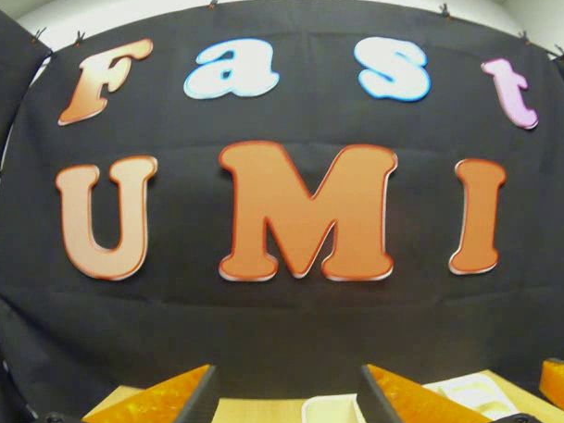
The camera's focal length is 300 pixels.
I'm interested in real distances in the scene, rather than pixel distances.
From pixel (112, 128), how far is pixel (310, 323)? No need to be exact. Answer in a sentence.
The vector from pixel (112, 128) to pixel (310, 323) has a length of 73 cm.
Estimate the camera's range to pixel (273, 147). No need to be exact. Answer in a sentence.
In camera coordinates, pixel (273, 147) has a depth of 60 cm.
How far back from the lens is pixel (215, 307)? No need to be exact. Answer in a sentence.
The distance from the camera to pixel (215, 307) is 61 cm.
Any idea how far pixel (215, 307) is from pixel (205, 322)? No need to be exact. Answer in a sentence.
From pixel (215, 307) to pixel (205, 322) it is 5 cm.
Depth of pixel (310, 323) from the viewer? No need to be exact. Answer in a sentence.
Pixel (310, 323) appears at a camera distance of 60 cm.
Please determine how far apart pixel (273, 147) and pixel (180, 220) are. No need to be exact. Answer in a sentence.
The distance of pixel (273, 147) from pixel (180, 220) is about 26 cm.
